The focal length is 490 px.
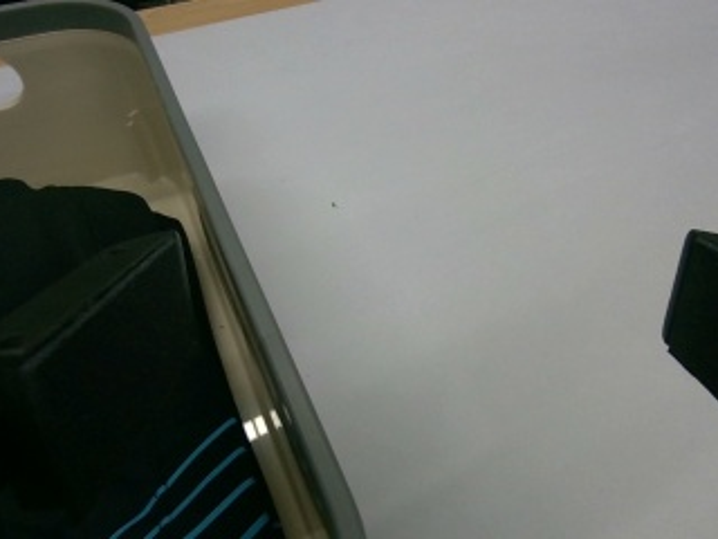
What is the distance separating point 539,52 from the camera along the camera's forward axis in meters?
0.361

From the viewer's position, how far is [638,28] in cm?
38.5

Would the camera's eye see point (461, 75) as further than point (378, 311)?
Yes

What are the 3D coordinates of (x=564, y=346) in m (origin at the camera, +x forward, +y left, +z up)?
(0.199, -0.087, -0.033)

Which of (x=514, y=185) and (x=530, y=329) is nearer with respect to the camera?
(x=530, y=329)

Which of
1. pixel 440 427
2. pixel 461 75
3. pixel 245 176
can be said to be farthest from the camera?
pixel 461 75

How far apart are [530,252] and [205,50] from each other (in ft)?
0.953

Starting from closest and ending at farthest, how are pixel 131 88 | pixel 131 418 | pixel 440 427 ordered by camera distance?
pixel 131 418
pixel 440 427
pixel 131 88

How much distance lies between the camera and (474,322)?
0.209m

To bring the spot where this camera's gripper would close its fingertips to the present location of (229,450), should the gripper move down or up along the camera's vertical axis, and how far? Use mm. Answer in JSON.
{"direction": "down", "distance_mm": 54}

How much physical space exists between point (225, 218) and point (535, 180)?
19.5 centimetres

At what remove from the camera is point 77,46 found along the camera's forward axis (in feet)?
0.738

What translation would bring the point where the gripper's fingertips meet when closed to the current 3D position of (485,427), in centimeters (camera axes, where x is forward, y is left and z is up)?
(6.8, -2.9, -5.7)

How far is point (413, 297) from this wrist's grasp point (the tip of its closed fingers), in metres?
0.109

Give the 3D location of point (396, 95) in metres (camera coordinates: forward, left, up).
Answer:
(0.328, -0.026, 0.118)

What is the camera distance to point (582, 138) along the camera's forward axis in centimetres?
29.2

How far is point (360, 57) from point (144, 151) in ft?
0.581

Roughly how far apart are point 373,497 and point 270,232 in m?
0.136

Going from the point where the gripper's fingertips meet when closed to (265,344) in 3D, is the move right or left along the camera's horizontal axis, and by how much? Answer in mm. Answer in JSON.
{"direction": "left", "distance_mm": 38}

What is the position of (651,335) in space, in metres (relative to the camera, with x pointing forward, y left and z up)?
(0.200, -0.126, -0.029)

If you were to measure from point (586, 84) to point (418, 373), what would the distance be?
260mm

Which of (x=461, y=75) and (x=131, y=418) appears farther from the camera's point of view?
(x=461, y=75)

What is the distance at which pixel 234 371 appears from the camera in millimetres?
196

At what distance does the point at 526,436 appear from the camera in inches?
6.92

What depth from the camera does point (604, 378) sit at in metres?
0.189

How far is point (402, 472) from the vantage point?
6.70 inches
